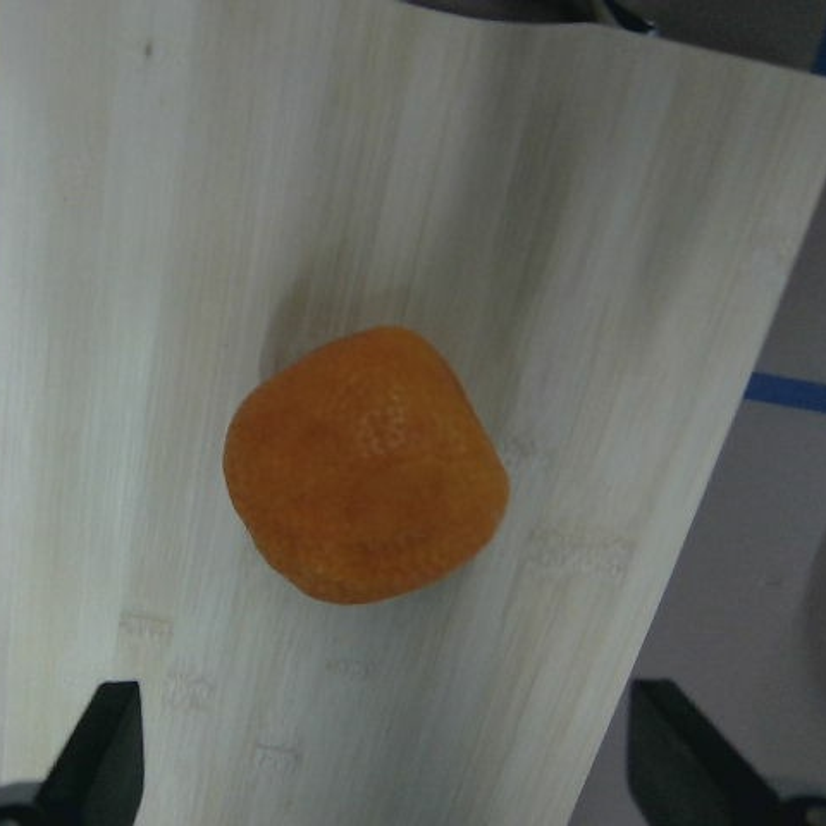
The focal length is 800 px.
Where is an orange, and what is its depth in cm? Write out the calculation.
Pixel: (367, 477)
Edge pixels: (303, 358), (420, 586)
Size in pixels = sqrt((420 - 303)**2 + (586 - 358)**2) = 256 px
Actual size ~ 6.6 cm
Distance from the camera = focal length * actual size / size in pixels = 800 * 6.6 / 256 = 20.6 cm
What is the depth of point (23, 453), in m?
0.262
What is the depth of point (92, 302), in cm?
24.4
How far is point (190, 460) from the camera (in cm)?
26.4
